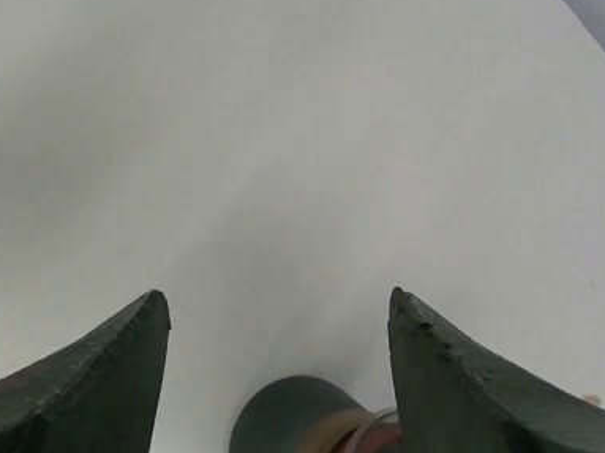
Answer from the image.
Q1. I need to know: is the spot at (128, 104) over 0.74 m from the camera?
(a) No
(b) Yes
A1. a

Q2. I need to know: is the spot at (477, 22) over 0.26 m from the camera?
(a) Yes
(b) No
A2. a

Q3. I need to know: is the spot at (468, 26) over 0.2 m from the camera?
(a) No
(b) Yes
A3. b

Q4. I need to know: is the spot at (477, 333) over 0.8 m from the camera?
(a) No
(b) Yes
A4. a

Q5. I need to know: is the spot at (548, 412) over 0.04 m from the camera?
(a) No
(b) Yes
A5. b

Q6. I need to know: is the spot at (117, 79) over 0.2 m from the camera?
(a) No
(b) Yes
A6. b

